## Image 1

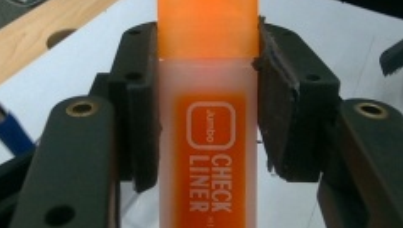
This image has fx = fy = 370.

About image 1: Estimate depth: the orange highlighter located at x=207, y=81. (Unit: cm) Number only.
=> 10.0
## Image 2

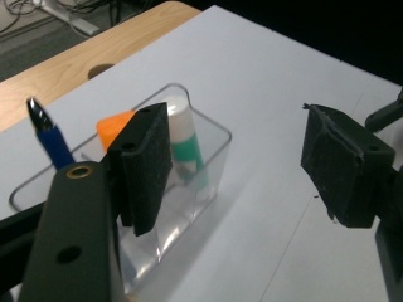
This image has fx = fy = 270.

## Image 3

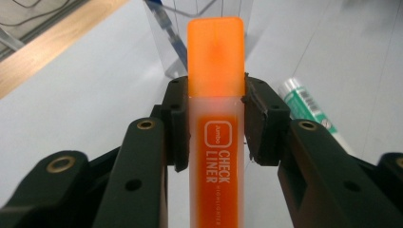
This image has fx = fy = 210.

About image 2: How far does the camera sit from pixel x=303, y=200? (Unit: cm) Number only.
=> 26.9
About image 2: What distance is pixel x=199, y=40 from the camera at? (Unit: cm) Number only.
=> 42.9
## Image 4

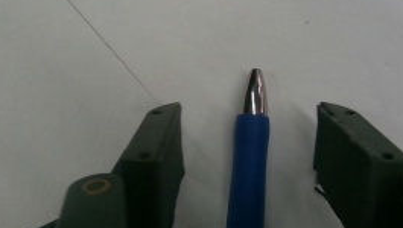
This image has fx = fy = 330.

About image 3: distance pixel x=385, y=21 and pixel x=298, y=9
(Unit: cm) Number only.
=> 12.1
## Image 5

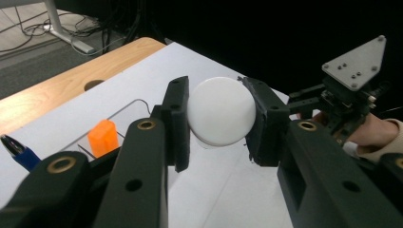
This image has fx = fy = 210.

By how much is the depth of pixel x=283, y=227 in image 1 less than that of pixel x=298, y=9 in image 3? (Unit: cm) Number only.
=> 5.0
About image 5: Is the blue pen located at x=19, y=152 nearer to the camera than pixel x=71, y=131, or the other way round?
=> blue pen located at x=19, y=152
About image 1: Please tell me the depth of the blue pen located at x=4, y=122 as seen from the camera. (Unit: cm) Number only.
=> 15.4
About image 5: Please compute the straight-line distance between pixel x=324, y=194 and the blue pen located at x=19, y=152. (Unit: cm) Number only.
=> 19.1
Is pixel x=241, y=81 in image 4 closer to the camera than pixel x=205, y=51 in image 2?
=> Yes.
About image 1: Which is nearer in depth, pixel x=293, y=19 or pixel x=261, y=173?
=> pixel x=261, y=173
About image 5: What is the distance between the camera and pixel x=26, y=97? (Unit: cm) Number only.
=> 36.8
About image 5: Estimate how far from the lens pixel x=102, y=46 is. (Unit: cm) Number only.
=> 160.9
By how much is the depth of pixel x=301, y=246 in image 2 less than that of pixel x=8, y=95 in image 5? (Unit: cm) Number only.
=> 87.7
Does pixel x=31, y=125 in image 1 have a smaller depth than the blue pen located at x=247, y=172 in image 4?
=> No.
